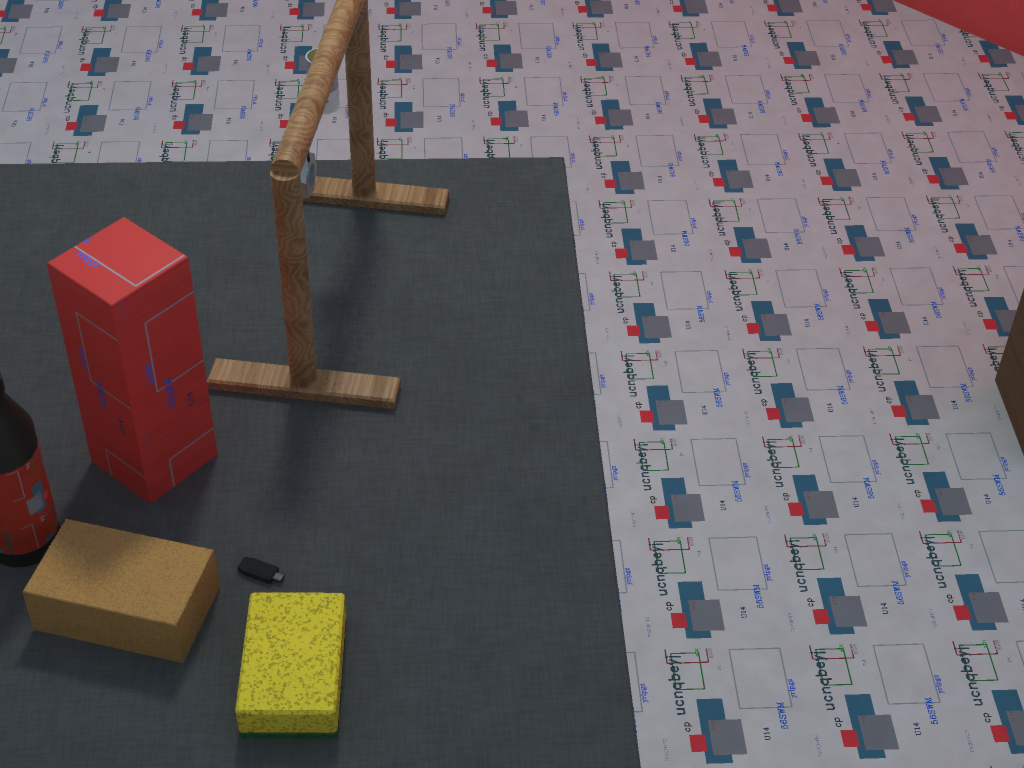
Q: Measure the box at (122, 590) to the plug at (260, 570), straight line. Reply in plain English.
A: That's roughly 0.1 m.
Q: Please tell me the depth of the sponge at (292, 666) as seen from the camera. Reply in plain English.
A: Its depth is about 1.1 m.
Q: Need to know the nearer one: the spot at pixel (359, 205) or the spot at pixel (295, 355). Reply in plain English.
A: Looks like the spot at pixel (295, 355).
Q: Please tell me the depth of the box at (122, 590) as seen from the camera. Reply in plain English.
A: It's roughly 1.2 m from the lens.
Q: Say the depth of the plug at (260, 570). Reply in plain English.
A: Depth: 1.2 m.
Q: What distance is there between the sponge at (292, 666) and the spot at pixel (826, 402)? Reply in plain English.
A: I get 1.7 m.
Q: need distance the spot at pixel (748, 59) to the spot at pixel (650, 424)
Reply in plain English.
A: I get 1.1 m.
